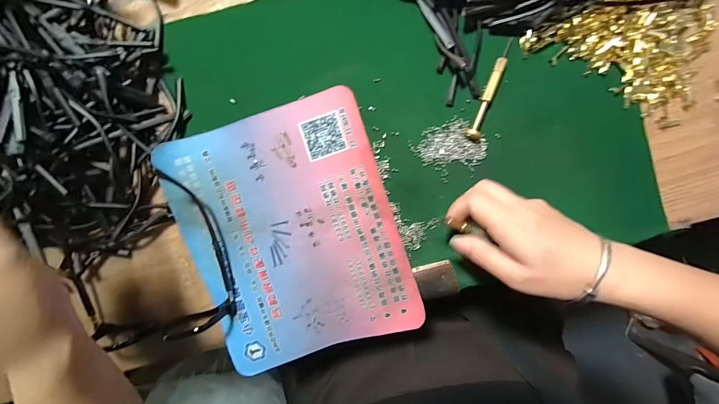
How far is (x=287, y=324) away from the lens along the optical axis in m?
0.32

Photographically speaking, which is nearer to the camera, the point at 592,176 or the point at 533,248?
the point at 533,248

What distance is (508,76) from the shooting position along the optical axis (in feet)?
0.96

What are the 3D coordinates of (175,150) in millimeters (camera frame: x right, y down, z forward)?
(-172, -48, 298)

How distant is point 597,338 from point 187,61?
58.62 inches

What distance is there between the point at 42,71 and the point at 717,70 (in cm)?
57.7

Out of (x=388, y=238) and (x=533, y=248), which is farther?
(x=388, y=238)

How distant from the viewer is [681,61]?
0.28 m

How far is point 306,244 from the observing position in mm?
310

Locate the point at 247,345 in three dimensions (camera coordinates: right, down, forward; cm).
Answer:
(-11.1, 14.2, 31.6)

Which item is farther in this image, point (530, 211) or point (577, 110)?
point (577, 110)

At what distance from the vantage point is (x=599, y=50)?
284 mm

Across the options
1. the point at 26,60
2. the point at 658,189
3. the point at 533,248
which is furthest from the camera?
the point at 658,189

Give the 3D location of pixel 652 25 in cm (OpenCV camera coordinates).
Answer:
(25.6, -15.4, 27.9)

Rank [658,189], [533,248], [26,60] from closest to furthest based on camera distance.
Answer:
[533,248], [26,60], [658,189]

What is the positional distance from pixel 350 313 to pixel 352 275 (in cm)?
3.8

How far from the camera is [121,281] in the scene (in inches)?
12.59

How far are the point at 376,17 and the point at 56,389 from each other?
35.8cm

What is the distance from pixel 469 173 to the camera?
0.30 metres

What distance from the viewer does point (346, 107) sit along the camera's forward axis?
29.6 centimetres

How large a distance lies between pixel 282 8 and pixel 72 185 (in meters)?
0.25

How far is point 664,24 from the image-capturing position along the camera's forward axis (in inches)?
11.05

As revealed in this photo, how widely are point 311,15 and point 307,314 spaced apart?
286 millimetres
